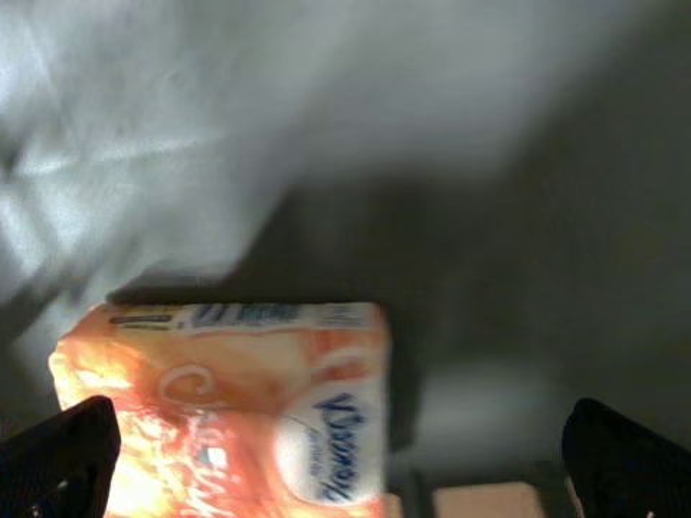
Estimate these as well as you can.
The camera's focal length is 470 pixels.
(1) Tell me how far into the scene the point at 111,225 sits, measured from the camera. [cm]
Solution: 11.1
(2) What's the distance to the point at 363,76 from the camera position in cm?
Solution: 9.6
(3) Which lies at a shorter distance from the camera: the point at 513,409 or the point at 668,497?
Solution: point at 668,497
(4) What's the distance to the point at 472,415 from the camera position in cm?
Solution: 13.2
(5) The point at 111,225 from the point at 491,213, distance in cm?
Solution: 9.0
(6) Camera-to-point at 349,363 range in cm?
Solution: 10.0
